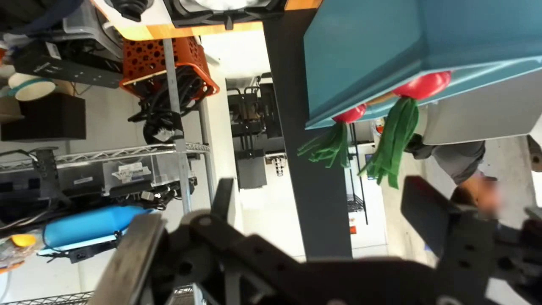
Would the point at column 37, row 104 be more than 200 cm from the camera in this shot? Answer in JSON.
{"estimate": false}
Now find how far the point at column 527, row 30 is from the black post at column 313, row 169. I need it in cm. Answer in JSON.
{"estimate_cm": 28.8}
is the black post at column 313, row 169 closer than 80 cm to the camera
Answer in JSON.
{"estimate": true}
Determine whether the point at column 134, row 184 is located at a distance greater than 150 cm from the camera. Answer in JSON.
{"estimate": false}
